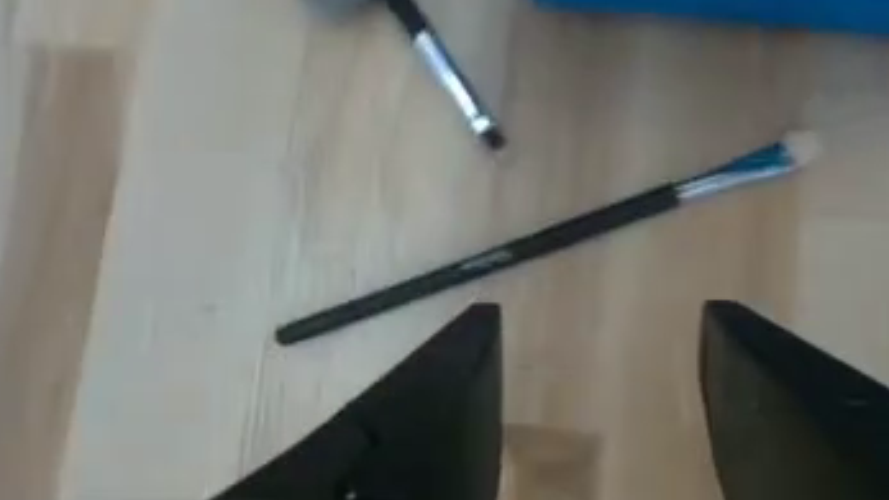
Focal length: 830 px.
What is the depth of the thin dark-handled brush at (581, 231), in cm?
20.8
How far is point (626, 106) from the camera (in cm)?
21.3
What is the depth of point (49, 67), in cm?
21.8
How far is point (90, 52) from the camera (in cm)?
21.9
